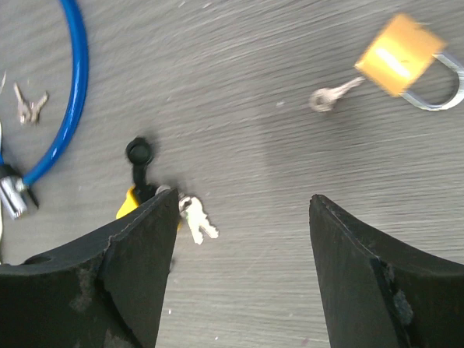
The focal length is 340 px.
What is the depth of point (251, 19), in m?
0.232
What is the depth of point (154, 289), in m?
0.115
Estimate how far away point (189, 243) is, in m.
0.284
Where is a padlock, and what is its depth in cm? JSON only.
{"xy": [399, 55], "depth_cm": 18.8}
